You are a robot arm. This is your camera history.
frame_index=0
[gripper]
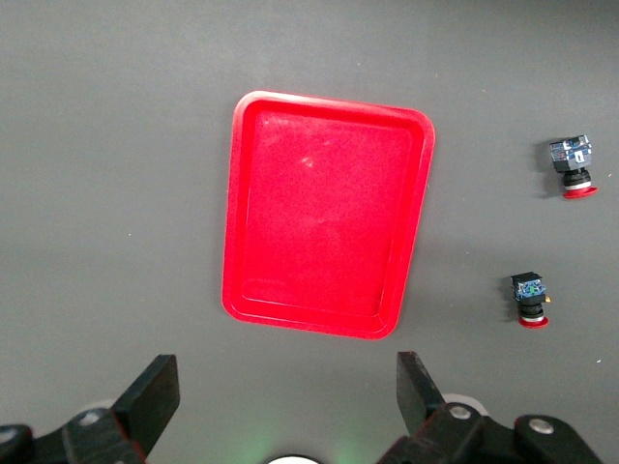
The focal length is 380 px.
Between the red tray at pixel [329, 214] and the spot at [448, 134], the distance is 0.196 metres.
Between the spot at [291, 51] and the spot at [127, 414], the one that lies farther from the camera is the spot at [291, 51].
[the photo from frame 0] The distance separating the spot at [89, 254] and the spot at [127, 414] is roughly 0.557 metres.
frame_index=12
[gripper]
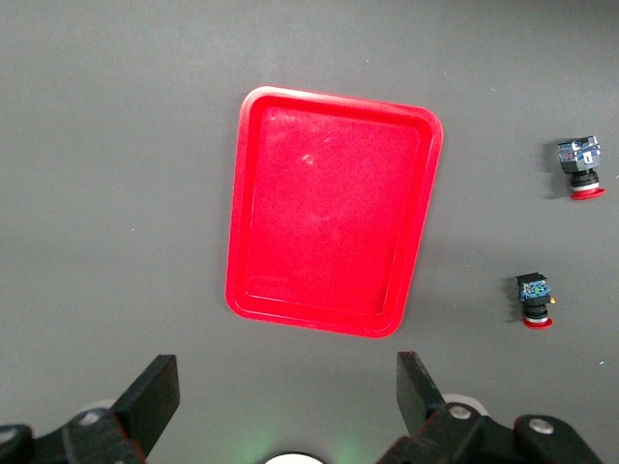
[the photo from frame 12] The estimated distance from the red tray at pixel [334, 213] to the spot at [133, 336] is 0.394 metres.
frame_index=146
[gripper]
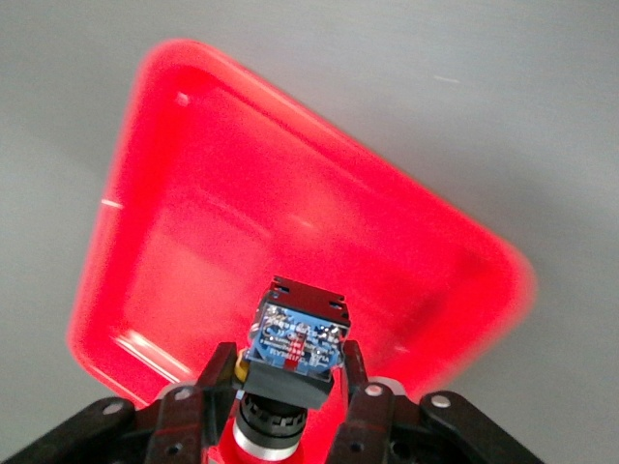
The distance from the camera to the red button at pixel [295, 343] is 0.138 metres.
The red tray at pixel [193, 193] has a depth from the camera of 0.281 metres.
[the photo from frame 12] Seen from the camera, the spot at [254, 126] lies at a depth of 0.501 metres.
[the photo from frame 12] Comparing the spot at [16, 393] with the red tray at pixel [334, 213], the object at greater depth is the spot at [16, 393].
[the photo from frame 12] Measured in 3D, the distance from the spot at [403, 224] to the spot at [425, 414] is 0.439 metres.
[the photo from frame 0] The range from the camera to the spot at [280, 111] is 0.506 metres.
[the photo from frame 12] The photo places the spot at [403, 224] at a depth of 0.537 metres.
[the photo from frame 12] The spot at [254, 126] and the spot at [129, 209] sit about 0.233 metres from each other.
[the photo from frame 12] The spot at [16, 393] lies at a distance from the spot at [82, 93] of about 0.547 metres.
